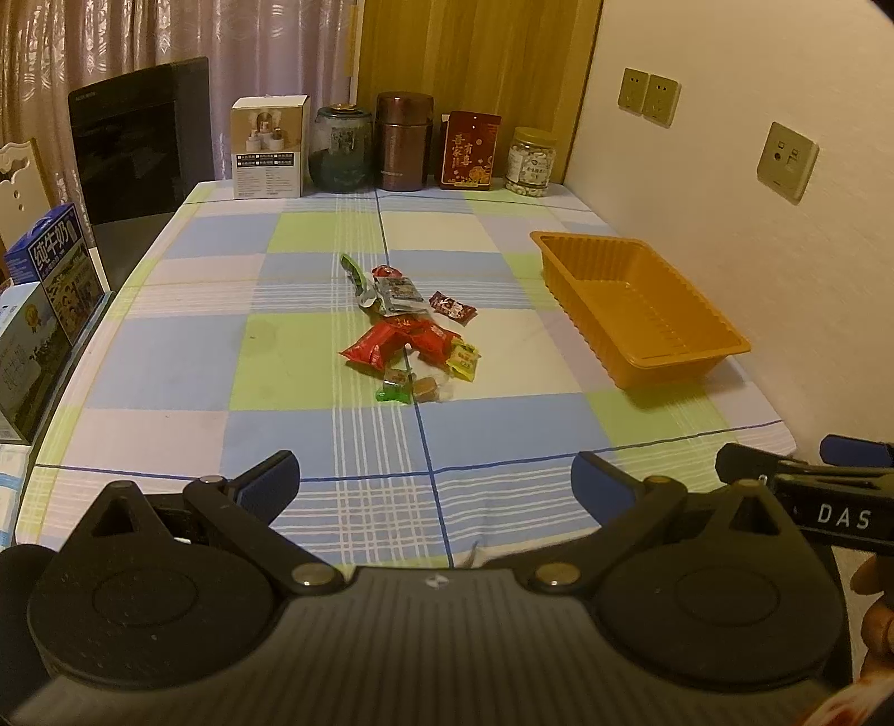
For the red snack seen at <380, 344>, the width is 3.7 centimeters.
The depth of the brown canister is 68.0 centimeters.
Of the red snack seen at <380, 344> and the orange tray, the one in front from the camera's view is the red snack.
